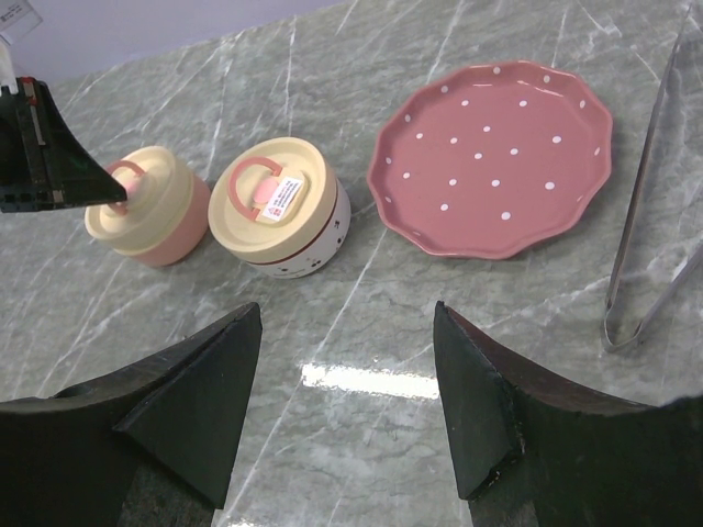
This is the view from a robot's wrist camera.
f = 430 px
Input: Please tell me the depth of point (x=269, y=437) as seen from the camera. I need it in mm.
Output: 346 millimetres
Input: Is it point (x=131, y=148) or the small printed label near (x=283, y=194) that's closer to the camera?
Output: the small printed label near (x=283, y=194)
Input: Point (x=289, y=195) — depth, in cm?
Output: 35.6 centimetres
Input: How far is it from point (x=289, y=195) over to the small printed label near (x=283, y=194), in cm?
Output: 0.6 centimetres
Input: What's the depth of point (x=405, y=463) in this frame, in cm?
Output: 30.1 centimetres
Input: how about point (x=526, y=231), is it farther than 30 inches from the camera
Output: no
